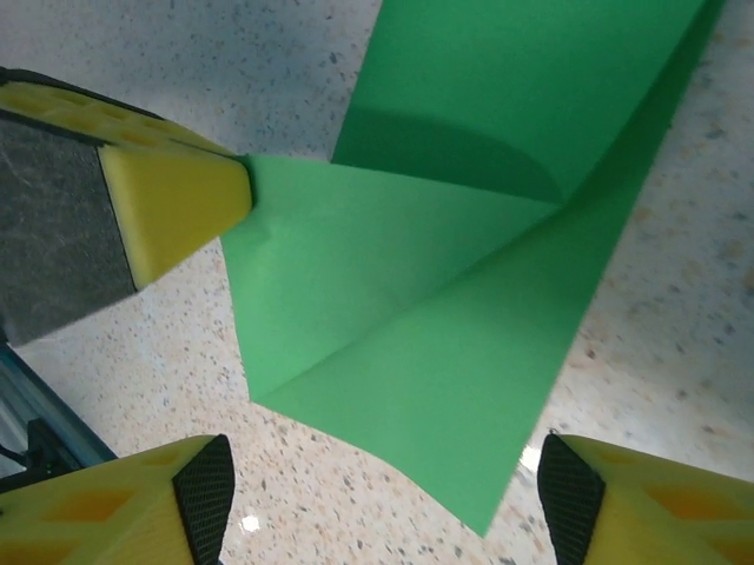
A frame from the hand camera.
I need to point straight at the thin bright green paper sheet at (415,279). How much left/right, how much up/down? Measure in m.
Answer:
0.008m right, then 0.021m up
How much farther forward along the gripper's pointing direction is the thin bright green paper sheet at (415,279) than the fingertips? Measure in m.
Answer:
~0.040m
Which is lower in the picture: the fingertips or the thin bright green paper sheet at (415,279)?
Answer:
the fingertips
